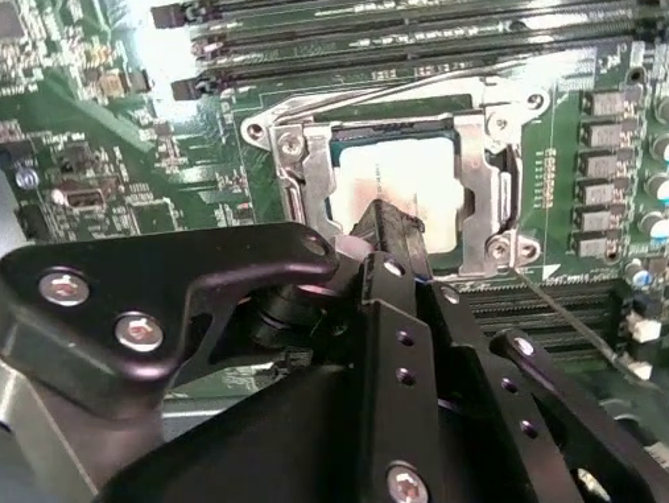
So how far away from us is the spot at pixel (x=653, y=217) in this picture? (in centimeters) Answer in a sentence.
The depth of the spot at pixel (x=653, y=217) is 18.5 cm.
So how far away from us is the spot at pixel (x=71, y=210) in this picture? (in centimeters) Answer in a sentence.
The depth of the spot at pixel (x=71, y=210) is 20.3 cm.
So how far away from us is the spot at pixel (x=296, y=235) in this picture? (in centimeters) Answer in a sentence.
The depth of the spot at pixel (x=296, y=235) is 11.1 cm.
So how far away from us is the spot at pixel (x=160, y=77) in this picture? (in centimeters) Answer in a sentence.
The depth of the spot at pixel (x=160, y=77) is 17.7 cm.
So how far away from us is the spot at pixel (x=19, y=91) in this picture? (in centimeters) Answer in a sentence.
The depth of the spot at pixel (x=19, y=91) is 18.3 cm.
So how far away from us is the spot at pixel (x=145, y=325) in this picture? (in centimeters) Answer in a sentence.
The depth of the spot at pixel (x=145, y=325) is 7.2 cm.
